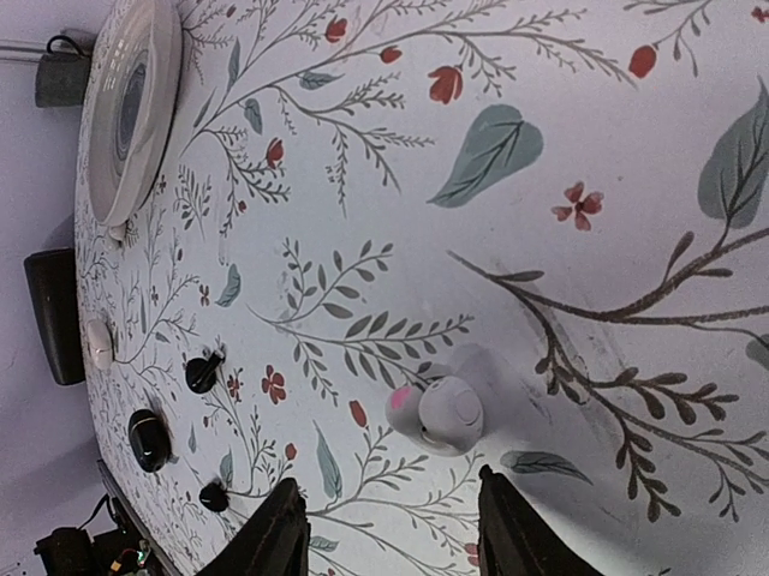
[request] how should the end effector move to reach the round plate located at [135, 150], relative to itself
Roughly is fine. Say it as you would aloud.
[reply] Left by one hundred forty-six millimetres, up by seventy-four millimetres, forward by one hundred fifty-one millimetres.
